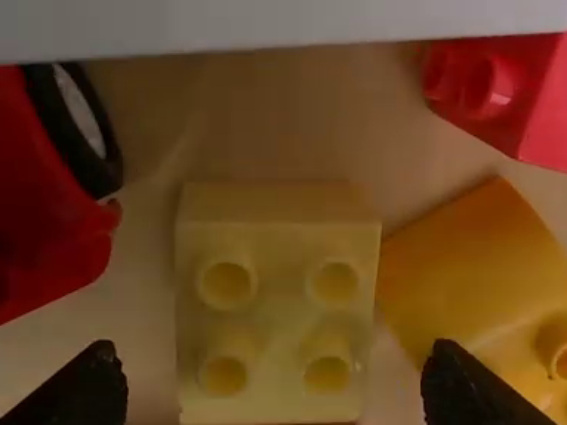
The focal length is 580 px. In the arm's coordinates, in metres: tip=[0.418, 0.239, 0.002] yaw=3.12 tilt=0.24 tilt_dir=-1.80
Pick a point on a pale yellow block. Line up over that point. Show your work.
Pale yellow block: pixel (276, 307)
Where the gripper would land: (270, 373)
Gap right in the picture: about 0.001 m
Gap up in the picture: about 0.012 m
Picture right, in the arm's axes = (cos(yaw), sin(yaw)) = (cos(3.12), sin(3.12)) = (-1.000, 0.022)
Picture up, in the arm's axes = (-sin(yaw), cos(yaw)) = (-0.022, -1.000)
Move = gap right * picture right + gap up * picture up = 0.001 * (-1.000, 0.022) + 0.012 * (-0.022, -1.000) = (-0.001, -0.012) m
Target = tip + move = (0.418, 0.239) + (-0.001, -0.012) = (0.417, 0.227) m
Distance to move = sqrt((-0.001)^2 + (-0.012)^2) = 0.012 m
Lined up before the move (within 0.02 m)? 0.012 < 0.02, so yes
